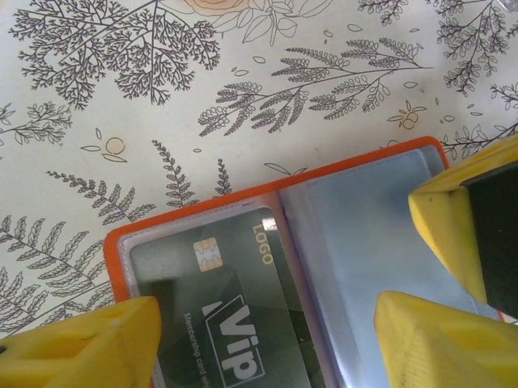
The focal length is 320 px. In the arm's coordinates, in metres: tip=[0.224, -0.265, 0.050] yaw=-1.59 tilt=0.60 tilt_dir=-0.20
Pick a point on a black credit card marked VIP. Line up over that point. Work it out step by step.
Black credit card marked VIP: at (238, 357)
Where the gripper would land: (259, 296)
Gap right in the image ≈ -0.008 m
Gap up in the image ≈ -0.021 m
Image right, in the arm's axes = (cos(yaw), sin(yaw)) = (cos(-1.59), sin(-1.59)) = (-0.019, -1.000)
Image up, in the arm's axes = (-sin(yaw), cos(yaw)) = (1.000, -0.019)
Move = gap right * image right + gap up * image up = -0.008 * (-0.019, -1.000) + (-0.021) * (1.000, -0.019) = (-0.021, 0.008) m
Target = tip + move = (0.224, -0.265) + (-0.021, 0.008) = (0.203, -0.257) m
Length of the move = sqrt((-0.021)^2 + 0.008^2) = 0.022 m
Lined up before moving (within 0.02 m)? 0.022 >= 0.02, so no
